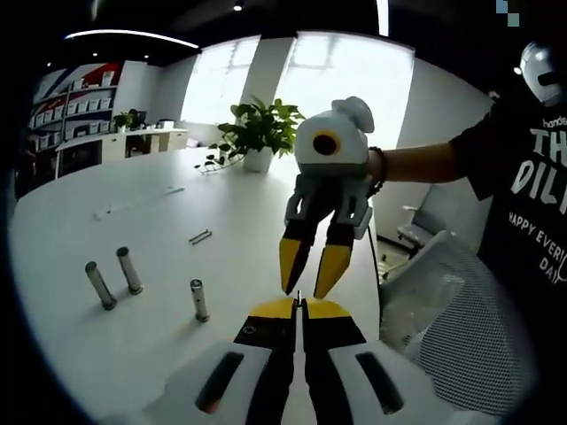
Where along the depth axis is the surface at 188,204, counting from the camera, in cm? A rough figure will do. Answer in JSON.
=> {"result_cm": 43}
How far apart, point to point, are the surface at 205,146 and the surface at 260,258, in cm? A rough figure will do. Answer in JSON.
=> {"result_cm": 373}
Kindly provide the distance between the surface at 311,144 and the surface at 426,258. Report lengths in cm. A rough figure will do. Answer in JSON.
=> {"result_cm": 28}
Depth check: is the surface at 338,259 in front of the surface at 183,163 from the camera's point of view? Answer in JSON.
=> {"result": true}
